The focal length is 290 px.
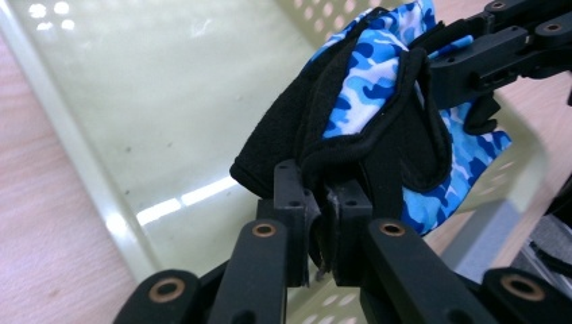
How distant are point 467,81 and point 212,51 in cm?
17.5

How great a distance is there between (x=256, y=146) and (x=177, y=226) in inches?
3.18

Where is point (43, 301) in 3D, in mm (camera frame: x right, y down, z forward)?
(-104, 60, 124)

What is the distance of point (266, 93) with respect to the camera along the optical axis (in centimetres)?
22.4

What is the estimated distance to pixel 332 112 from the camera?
9.1cm

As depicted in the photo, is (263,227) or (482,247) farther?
(482,247)

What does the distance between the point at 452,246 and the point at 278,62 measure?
7.36 inches

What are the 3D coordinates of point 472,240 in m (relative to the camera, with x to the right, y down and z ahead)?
(0.076, 0.032, 0.119)

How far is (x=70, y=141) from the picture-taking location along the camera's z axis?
0.10 metres

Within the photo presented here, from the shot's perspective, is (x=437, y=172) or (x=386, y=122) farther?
(x=437, y=172)

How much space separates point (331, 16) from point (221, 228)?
186 mm

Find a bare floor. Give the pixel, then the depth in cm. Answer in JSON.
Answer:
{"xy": [45, 223], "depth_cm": 13.7}

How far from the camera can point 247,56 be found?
0.24m

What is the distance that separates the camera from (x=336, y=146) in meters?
0.09

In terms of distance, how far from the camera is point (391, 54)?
3.70 inches

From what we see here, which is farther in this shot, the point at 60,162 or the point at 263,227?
the point at 60,162

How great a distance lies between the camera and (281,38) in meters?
0.26

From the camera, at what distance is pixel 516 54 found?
0.377 ft
